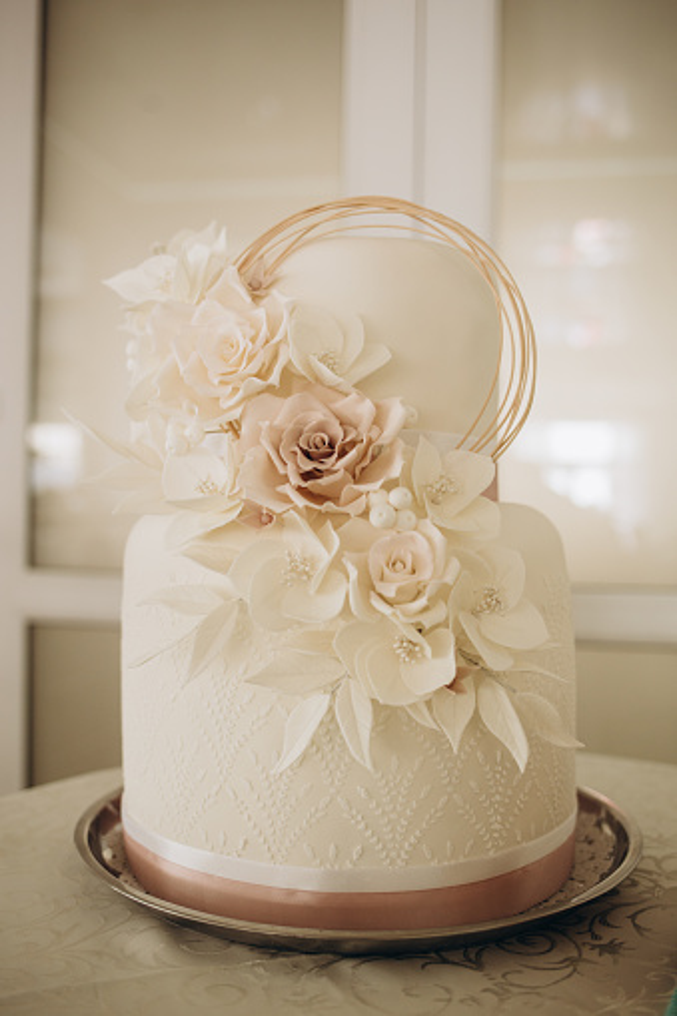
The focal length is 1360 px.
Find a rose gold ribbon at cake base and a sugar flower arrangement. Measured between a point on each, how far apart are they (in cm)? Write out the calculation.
Rose gold ribbon at cake base: at (352, 905), depth ≈ 64.3 cm
Sugar flower arrangement: at (320, 515), depth ≈ 64.2 cm
Offset across the image ≈ 18.5 cm
Depth offset = 64.3 − 64.2 = 0.1 cm
Distance = √(offset across the image² + depth offset²) = √(18.5² + 0.1²) = 18.5 cm
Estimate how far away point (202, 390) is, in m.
0.655
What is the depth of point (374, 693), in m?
0.613
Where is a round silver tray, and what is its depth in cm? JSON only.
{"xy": [584, 885], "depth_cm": 71.9}
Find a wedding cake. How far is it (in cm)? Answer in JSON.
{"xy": [338, 581], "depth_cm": 62.3}
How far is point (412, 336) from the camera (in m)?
0.686
